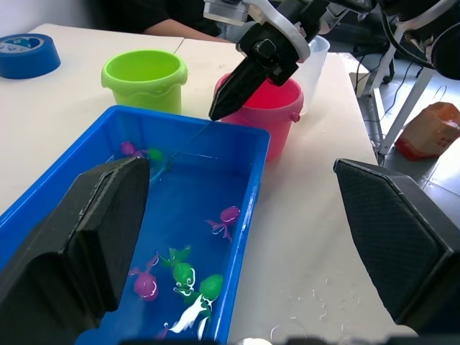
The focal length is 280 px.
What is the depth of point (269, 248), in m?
0.288
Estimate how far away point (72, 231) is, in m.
0.057
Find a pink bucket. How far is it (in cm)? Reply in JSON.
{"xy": [280, 111], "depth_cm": 32.2}
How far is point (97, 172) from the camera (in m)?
0.075
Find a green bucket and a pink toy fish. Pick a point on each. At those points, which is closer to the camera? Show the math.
Green bucket: pixel (130, 71), depth ~ 42.3 cm
Pink toy fish: pixel (228, 215), depth ~ 30.1 cm
Depths: 30.1 < 42.3
Answer: pink toy fish
